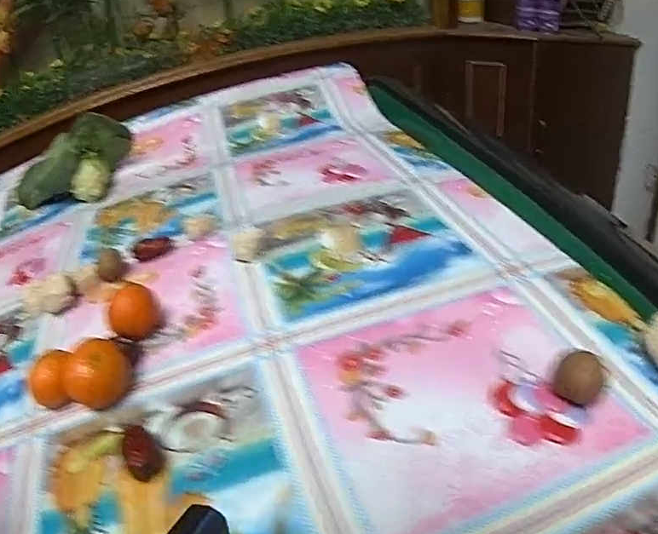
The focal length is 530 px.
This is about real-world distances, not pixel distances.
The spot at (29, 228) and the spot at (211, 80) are 87.1 centimeters apart.
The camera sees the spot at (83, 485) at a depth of 19.8 centimeters.
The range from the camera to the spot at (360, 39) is 125.9 centimeters.
